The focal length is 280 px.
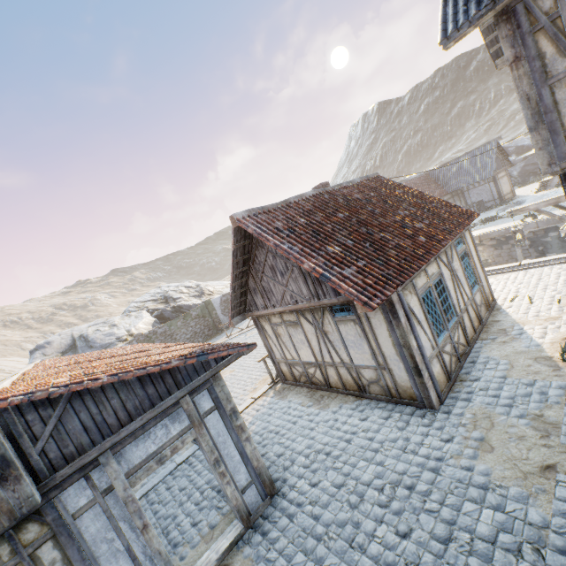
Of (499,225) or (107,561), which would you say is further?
(499,225)

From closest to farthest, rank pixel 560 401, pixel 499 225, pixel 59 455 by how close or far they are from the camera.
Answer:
pixel 59 455 < pixel 560 401 < pixel 499 225

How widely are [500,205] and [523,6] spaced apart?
2827cm

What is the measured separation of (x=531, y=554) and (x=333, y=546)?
2.68m

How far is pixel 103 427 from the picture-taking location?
4438 mm

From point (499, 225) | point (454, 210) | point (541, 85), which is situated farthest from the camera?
point (499, 225)

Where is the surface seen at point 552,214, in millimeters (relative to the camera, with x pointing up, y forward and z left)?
(1938, 8000, -7613)

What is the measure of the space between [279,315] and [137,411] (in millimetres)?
5202

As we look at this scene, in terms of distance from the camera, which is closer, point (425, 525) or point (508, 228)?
point (425, 525)

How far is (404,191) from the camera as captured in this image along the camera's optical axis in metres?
10.9

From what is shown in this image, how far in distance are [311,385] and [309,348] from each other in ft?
5.13

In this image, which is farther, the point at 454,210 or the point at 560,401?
the point at 454,210

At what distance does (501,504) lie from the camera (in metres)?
4.18

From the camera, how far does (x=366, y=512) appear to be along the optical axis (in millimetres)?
4906

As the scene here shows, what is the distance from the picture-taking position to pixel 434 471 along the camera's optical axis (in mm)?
5082

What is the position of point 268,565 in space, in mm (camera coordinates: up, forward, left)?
(-4746, 4754, 245)

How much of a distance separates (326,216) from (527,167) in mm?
40638

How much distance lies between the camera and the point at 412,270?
6.61m

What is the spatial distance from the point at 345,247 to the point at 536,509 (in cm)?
553

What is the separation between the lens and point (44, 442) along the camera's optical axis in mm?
3984

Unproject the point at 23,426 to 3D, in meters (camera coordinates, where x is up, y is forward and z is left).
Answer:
(-1.99, 3.91, 3.59)

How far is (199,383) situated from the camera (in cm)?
538

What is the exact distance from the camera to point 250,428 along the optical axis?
890cm
